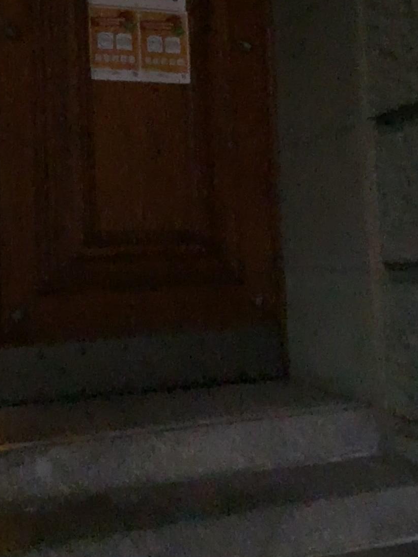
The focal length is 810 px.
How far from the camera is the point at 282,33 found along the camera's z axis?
3.20 meters

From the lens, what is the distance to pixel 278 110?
3333mm

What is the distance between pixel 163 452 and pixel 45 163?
1.20 meters

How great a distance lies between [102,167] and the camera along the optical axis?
10.3ft

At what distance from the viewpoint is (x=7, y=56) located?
9.89 feet

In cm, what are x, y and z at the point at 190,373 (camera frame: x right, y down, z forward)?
(-7, 37, 323)

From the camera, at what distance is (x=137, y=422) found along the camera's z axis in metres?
2.62

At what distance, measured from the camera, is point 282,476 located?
2462 mm

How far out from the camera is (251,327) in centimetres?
340

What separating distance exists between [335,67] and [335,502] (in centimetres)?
152

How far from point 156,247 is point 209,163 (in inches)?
16.7

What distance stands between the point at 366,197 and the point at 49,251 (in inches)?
46.7

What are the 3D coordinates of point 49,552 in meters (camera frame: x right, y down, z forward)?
(-0.40, 0.69, 2.12)

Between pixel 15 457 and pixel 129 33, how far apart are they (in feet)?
5.59

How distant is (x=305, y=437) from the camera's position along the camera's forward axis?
2672 millimetres

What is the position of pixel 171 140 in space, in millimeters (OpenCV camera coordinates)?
(-151, -559, 3243)

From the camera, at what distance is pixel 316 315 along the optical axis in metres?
3.19
